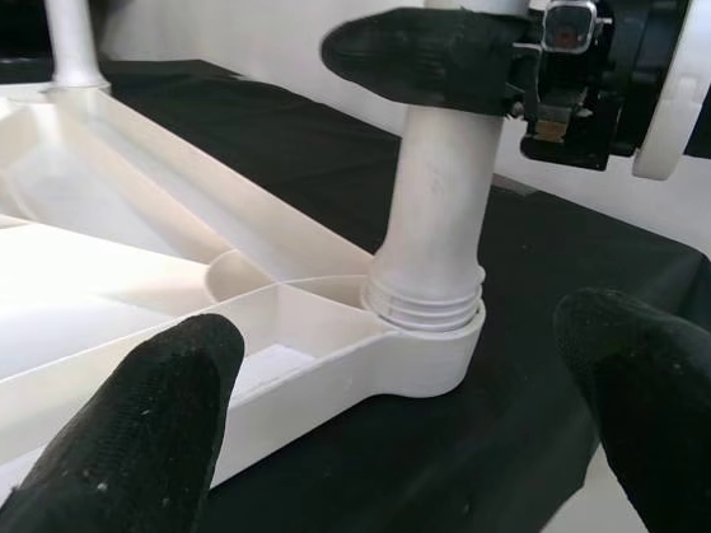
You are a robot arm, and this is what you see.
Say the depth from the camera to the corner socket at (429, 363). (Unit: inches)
9.0 inches
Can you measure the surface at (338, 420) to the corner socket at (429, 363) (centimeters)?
4.7 centimeters
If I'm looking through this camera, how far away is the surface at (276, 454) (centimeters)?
20.9 centimeters
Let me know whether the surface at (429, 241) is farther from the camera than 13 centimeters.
yep
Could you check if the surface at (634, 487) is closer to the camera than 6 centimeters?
nope
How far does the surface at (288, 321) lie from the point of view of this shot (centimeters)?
24.0 centimeters
